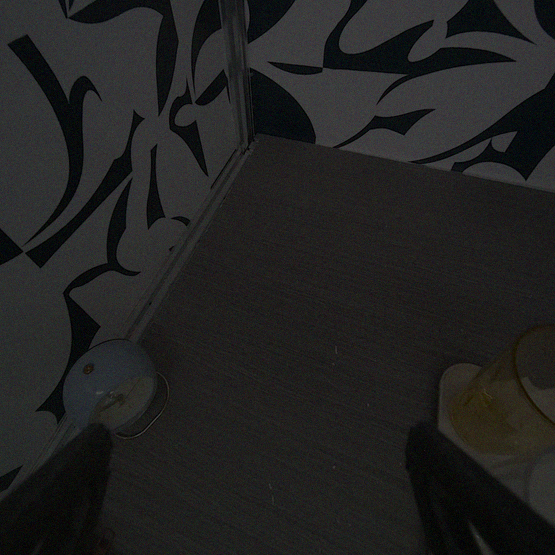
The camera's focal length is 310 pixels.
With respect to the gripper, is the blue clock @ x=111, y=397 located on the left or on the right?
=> Left
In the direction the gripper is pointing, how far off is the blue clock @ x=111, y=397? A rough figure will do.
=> 15 cm
